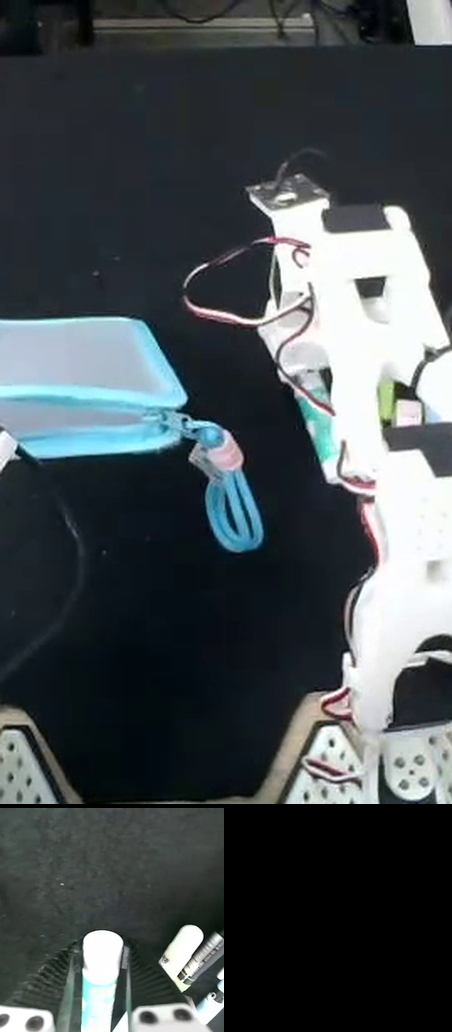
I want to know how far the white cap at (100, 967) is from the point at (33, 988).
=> 3.5 cm
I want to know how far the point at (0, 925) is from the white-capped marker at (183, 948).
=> 10.3 cm
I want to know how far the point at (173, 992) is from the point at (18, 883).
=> 9.0 cm
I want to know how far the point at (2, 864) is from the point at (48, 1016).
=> 7.4 cm
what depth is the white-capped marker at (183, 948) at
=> 11.4 cm
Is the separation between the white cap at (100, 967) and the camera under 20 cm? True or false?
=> true
